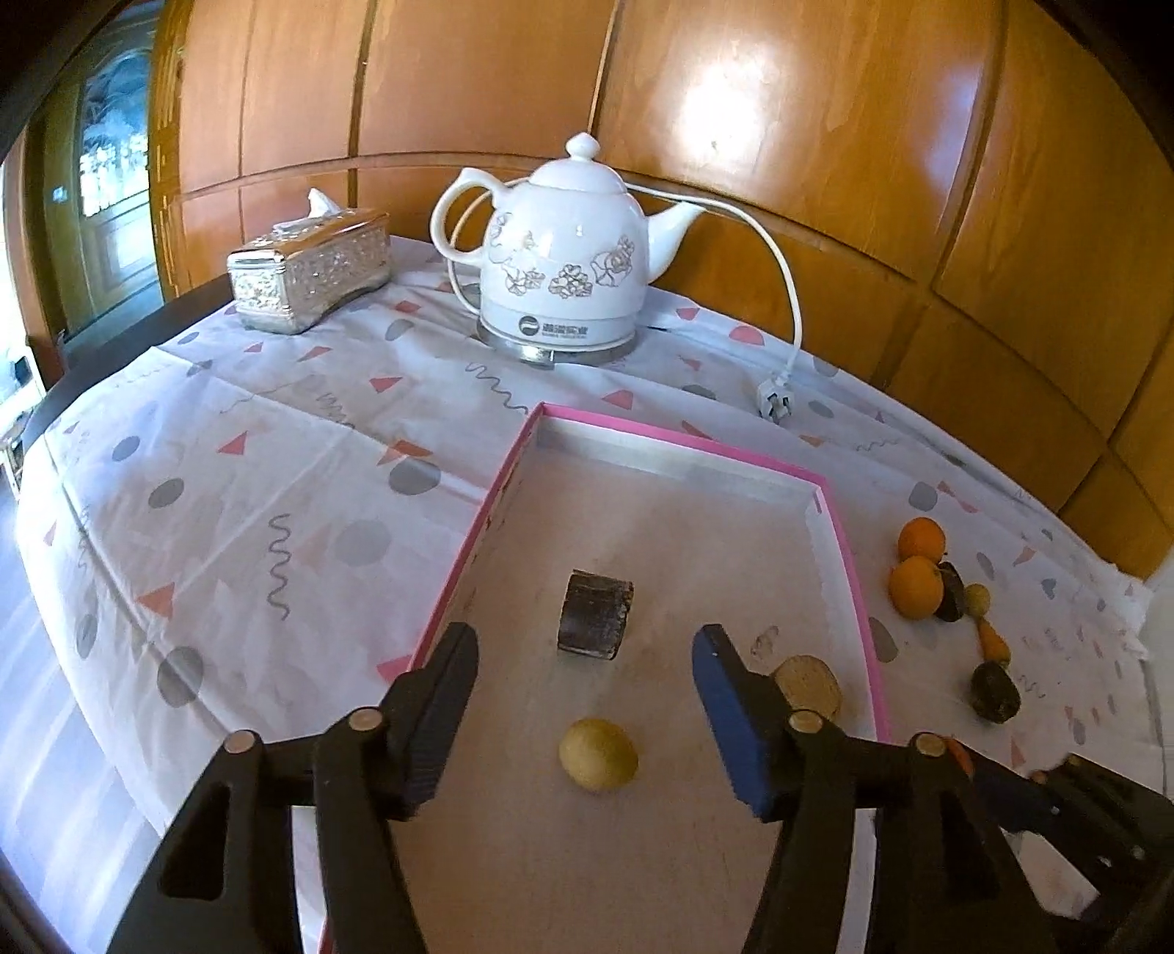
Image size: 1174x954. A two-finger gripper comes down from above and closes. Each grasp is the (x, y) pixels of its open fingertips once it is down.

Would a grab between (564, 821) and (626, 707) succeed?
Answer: Yes

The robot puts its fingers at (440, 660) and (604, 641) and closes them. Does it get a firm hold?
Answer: No

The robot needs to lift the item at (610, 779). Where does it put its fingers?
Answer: [[539, 722], [651, 799]]

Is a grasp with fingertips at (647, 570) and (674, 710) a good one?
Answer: No

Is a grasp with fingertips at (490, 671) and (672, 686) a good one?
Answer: No

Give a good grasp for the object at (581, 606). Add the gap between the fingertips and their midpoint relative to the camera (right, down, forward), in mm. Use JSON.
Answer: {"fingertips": [[533, 614], [645, 649]], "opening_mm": 49, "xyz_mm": [3, 50, 183]}

